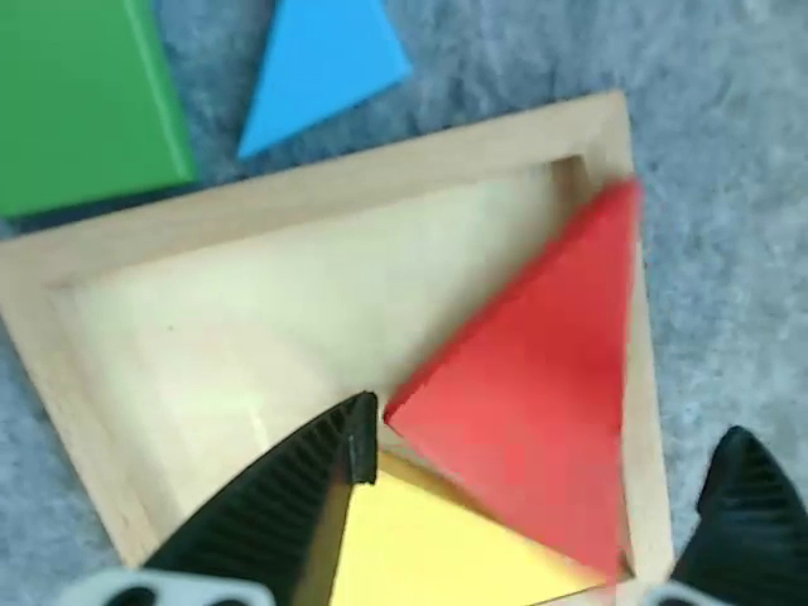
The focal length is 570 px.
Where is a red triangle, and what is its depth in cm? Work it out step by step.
Location: (514, 410)
Endpoints: (421, 368), (622, 380)
Apparent size = sqrt((622 - 421)^2 + (380 - 368)^2) = 201 px
Physical size: about 4.2 cm
Depth = focal length * physical size / apparent size = 570 * 4.2 / 201 = 11.9 cm
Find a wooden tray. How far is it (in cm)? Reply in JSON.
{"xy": [183, 328], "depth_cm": 11.4}
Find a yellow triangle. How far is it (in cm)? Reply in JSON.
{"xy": [419, 546], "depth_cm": 12.7}
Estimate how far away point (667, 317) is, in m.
0.129
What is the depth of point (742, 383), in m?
0.136
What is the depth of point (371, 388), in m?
0.122
